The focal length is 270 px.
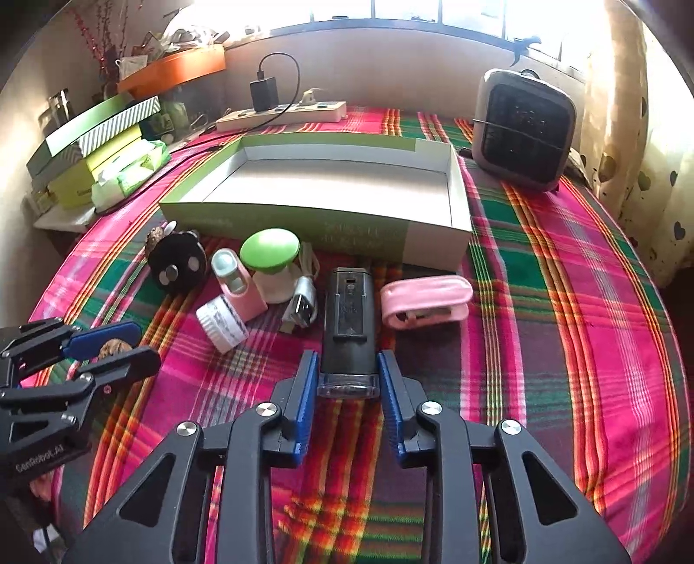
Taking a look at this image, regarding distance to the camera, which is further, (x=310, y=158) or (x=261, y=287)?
(x=310, y=158)

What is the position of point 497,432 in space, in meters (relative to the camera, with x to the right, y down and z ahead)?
(0.047, 0.043, 0.063)

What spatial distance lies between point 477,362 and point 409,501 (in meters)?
0.077

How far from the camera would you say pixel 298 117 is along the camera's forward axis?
387 mm

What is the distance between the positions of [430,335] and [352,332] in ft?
0.155

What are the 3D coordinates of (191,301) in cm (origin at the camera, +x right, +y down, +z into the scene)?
(-10.2, 0.7, 15.6)

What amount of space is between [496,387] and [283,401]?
0.341 ft

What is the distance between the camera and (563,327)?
5.17 inches

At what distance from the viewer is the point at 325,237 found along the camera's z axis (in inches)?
6.50

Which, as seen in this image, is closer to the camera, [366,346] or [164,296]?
[366,346]

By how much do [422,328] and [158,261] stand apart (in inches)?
6.87

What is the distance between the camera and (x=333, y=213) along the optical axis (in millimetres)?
149

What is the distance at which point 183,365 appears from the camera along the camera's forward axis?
0.419 feet

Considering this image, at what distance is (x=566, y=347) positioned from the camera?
12.2cm

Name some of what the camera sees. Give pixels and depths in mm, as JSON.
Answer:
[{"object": "small heater", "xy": [522, 130], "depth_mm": 195}, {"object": "pink folded case", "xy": [427, 302], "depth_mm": 123}, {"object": "power strip", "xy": [285, 119], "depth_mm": 391}, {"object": "tissue pack", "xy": [130, 174], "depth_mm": 262}]

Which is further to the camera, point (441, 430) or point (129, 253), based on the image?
point (129, 253)

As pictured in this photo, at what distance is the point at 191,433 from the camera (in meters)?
0.061

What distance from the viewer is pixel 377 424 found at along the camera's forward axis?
0.109 m
